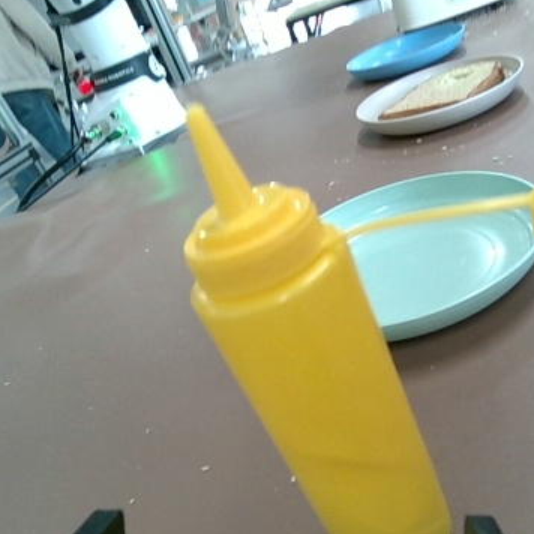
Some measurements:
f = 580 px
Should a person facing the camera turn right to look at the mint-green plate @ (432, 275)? no
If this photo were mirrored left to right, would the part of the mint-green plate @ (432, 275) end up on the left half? yes
